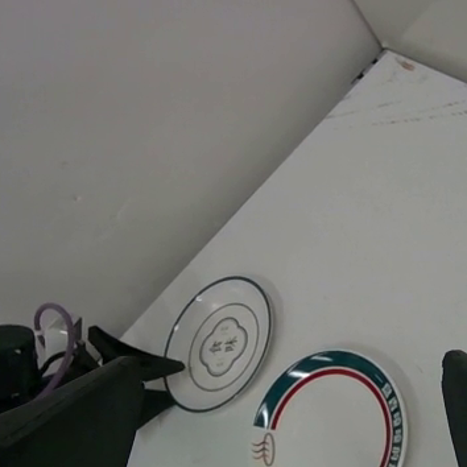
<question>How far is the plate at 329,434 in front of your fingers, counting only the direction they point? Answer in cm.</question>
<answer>14.5 centimeters</answer>
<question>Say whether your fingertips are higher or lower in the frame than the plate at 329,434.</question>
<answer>higher</answer>
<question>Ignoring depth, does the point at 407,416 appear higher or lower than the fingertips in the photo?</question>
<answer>lower</answer>
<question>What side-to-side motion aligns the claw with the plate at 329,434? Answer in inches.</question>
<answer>right: 1.0 inches</answer>
